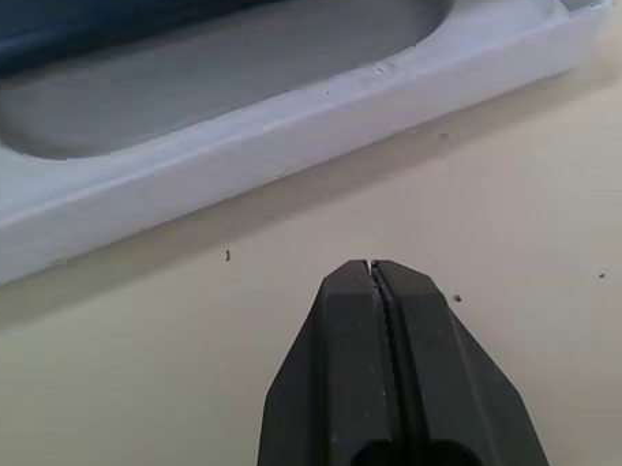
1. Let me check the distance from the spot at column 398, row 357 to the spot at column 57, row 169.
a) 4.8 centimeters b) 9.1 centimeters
b
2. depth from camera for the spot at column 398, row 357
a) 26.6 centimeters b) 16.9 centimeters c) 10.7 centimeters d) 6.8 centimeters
d
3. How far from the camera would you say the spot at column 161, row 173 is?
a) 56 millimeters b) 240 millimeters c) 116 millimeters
c
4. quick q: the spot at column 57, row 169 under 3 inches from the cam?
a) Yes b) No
b
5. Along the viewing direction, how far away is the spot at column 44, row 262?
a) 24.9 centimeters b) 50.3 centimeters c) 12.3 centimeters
c
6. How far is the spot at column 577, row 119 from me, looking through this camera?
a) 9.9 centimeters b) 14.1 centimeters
b
